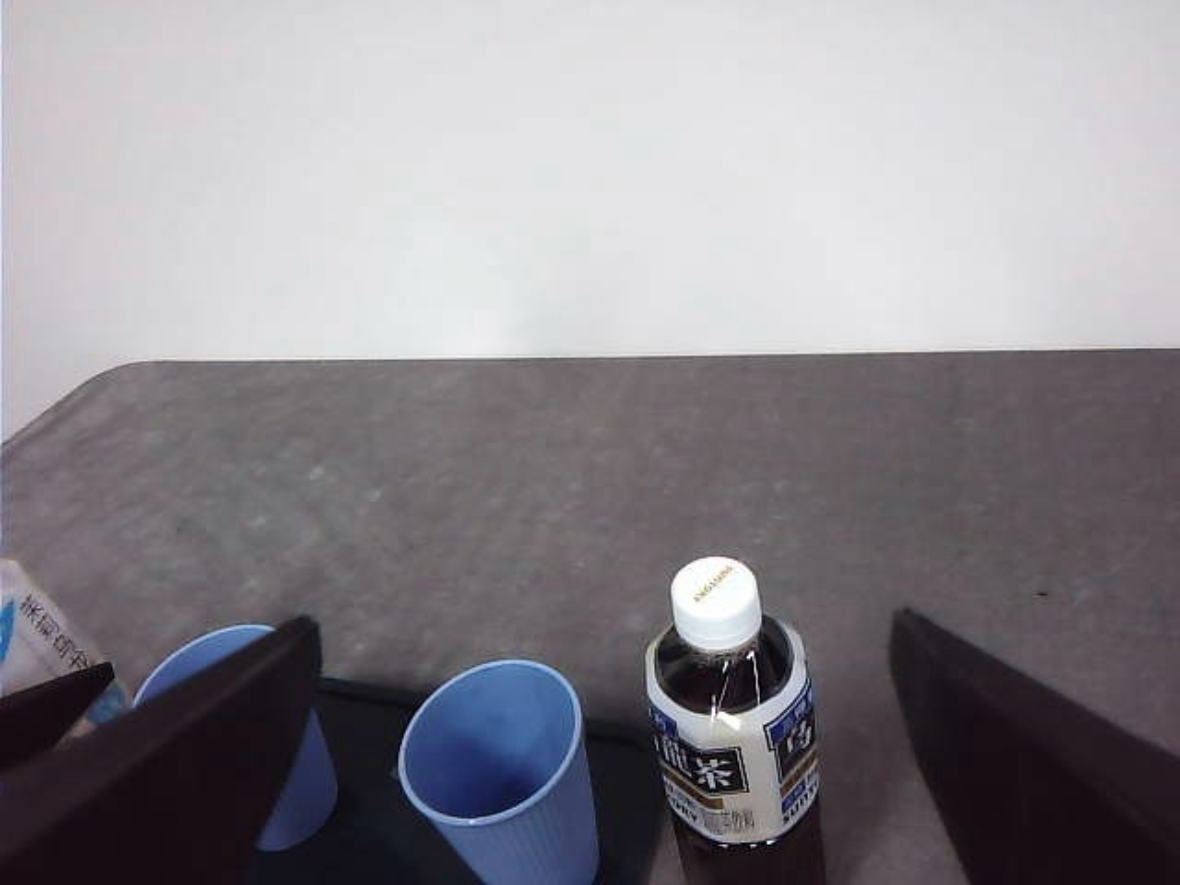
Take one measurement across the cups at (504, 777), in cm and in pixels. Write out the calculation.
True size ≈ 8.1 cm
Edge pixels: (401, 790), (589, 767)
Size in the image = sqrt((589 - 401)^2 + (790 - 767)^2) = 189 px
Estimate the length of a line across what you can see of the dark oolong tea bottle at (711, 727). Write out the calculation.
True size ≈ 6.1 cm
Edge pixels: (651, 736), (816, 713)
Size in the image = sqrt((816 - 651)^2 + (736 - 713)^2) = 167 px
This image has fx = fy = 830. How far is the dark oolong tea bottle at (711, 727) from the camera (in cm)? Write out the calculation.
Depth = focal length * true size / size in the image = 830 * 6.1 / 167 = 30.3 cm
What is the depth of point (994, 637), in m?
0.493
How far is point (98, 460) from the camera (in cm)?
83.0
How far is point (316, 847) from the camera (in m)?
0.453
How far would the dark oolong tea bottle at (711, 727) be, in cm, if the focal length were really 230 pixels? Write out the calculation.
Depth = focal length * true size / size in the image = 230 * 6.1 / 167 = 8.4 cm
